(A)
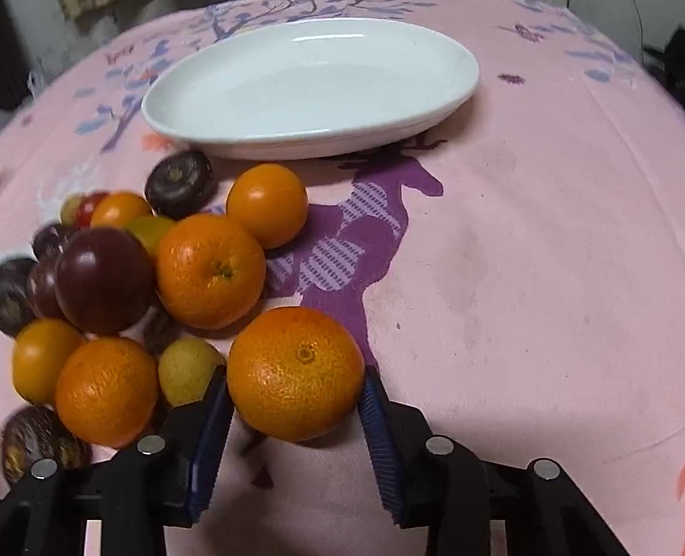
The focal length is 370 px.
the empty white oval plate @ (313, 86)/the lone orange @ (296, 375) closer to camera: The lone orange.
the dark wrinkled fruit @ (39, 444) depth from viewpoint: 9.3cm.
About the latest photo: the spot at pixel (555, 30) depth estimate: 37.2cm.
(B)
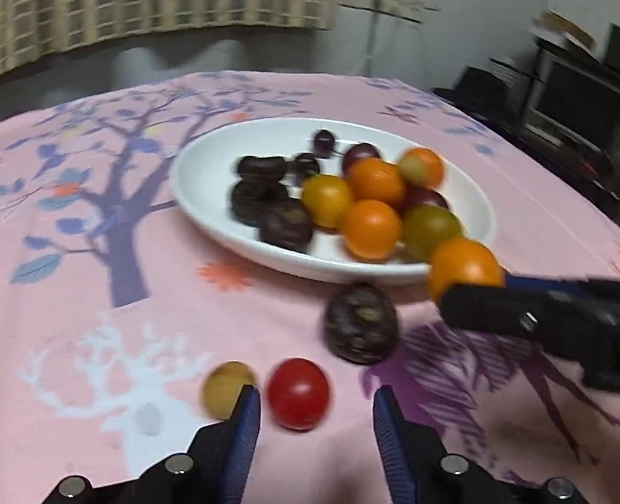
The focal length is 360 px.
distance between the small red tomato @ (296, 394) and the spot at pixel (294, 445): 2.5cm.
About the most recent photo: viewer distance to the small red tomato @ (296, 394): 13.9cm.
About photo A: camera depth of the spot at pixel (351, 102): 24.5cm.
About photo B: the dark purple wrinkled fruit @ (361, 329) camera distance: 17.6cm.
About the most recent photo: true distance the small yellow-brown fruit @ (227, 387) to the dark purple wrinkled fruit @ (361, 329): 7.2cm.
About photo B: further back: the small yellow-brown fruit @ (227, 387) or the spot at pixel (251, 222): The spot at pixel (251, 222).
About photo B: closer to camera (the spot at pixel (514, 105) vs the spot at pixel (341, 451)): The spot at pixel (341, 451).
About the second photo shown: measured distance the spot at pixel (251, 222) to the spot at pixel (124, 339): 11.5cm.
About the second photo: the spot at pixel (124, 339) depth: 17.1cm.
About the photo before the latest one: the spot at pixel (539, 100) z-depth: 24.1cm.
